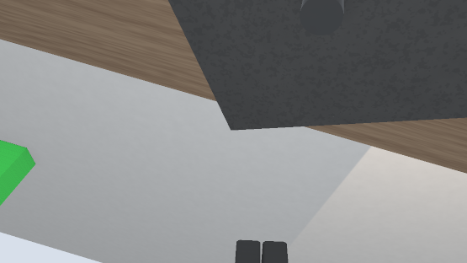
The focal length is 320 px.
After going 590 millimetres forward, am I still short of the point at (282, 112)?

no

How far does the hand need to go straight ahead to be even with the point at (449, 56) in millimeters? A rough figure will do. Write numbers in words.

three hundred twenty-eight millimetres

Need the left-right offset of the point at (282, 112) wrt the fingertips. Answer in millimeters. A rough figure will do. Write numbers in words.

right forty-two millimetres

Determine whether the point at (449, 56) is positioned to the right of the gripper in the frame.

yes

